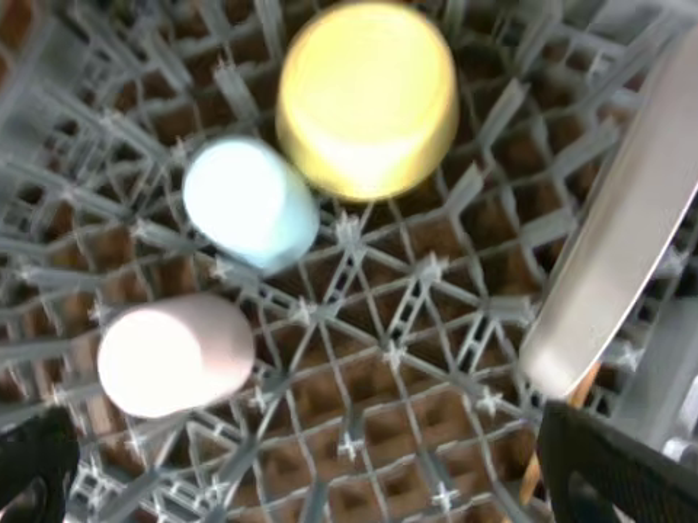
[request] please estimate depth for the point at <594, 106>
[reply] 0.337 m
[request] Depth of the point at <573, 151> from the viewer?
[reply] 0.310 m
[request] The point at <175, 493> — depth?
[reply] 0.331 m
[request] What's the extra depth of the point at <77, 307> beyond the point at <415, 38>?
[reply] 0.080 m
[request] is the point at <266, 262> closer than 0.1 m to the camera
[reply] no
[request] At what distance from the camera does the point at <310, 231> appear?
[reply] 0.311 m
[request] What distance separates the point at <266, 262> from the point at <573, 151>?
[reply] 0.208 m
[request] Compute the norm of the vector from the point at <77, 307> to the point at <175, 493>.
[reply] 0.158 m
